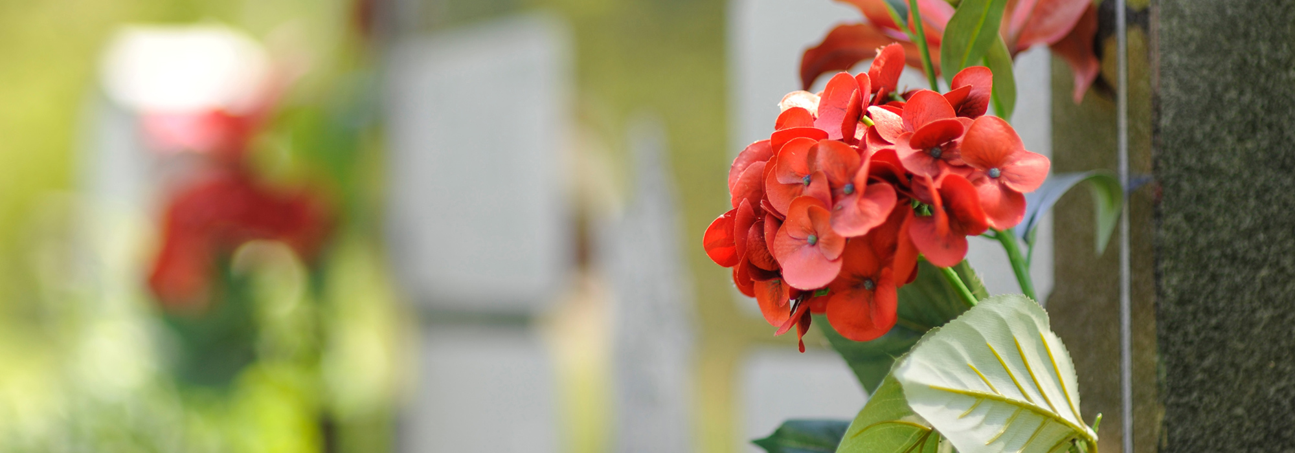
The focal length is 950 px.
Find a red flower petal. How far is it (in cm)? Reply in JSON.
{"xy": [840, 50], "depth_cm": 46.6}
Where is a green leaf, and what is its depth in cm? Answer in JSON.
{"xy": [910, 322], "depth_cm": 42.4}
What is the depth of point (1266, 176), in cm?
43.2
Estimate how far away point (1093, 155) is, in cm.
46.4
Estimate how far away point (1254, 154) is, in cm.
43.1
